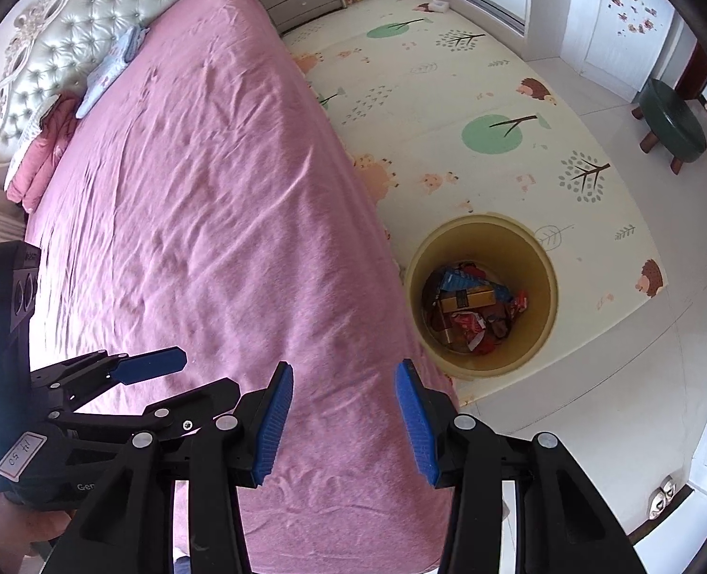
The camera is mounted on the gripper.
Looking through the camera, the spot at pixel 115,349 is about 34 centimeters away.
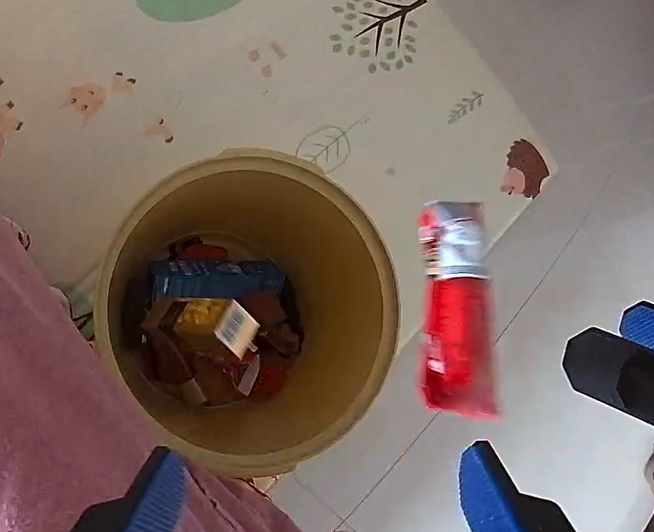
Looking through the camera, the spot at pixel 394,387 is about 79 centimeters away.
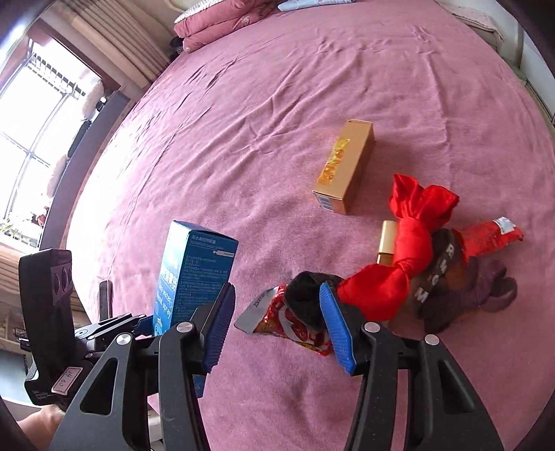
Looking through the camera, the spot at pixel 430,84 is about 24 centimeters away.
